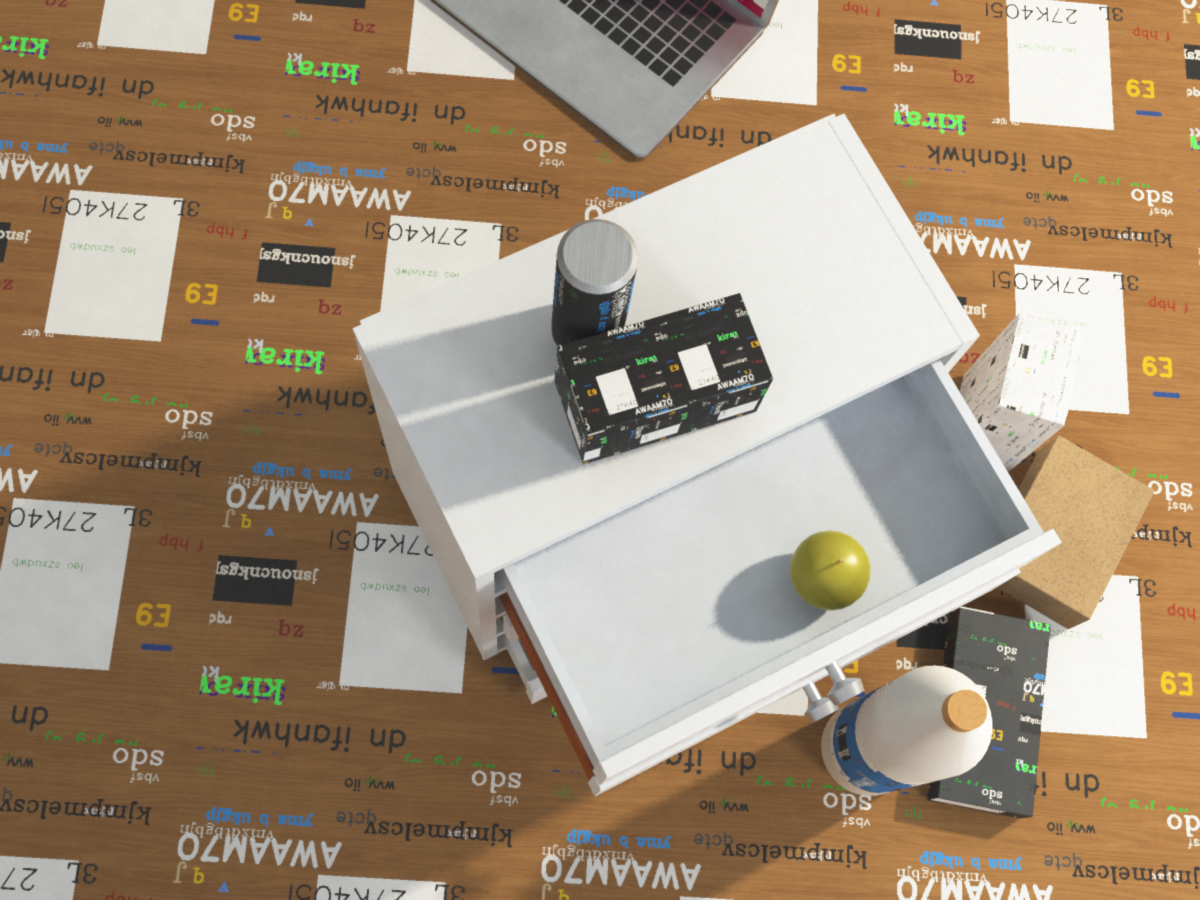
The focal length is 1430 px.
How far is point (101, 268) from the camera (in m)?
1.45
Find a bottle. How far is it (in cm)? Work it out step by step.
Pixel: (908, 732)
Edges: (893, 680), (918, 784)
Size in the image = √((918 − 893)² + (784 − 680)²) = 107 px
Physical size ≈ 8.7 cm
Depth = focal length × physical size ÷ size in the image = 1430 × 8.7 ÷ 107 = 116.3 cm
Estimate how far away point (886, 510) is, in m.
1.12
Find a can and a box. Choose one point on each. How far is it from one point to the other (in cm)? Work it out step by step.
Can: at (592, 280), depth ≈ 92.0 cm
Box: at (1084, 526), depth ≈ 137.5 cm
Gap across the image ≈ 50.4 cm
Depth gap = 137.5 − 92.0 = 45.5 cm
Distance = √(gap across the image² + depth gap²) = √(50.4² + 45.5²) = 67.9 cm
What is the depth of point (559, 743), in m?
1.34
